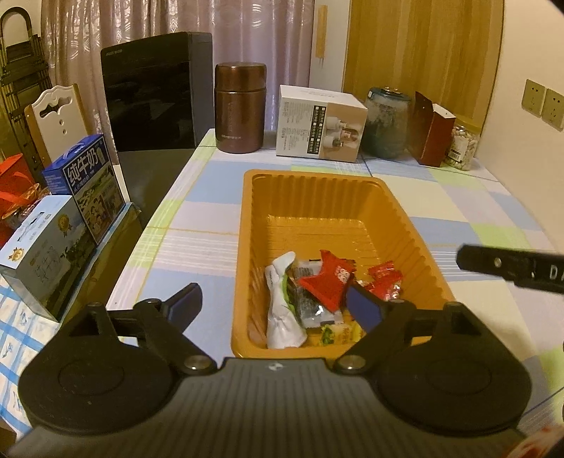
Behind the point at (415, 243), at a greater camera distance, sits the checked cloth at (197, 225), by 9.5 centimeters.
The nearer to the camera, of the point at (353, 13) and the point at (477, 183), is the point at (353, 13).
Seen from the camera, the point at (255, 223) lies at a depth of 30.2 centimeters.
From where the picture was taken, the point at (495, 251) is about 12.5 centimeters away.
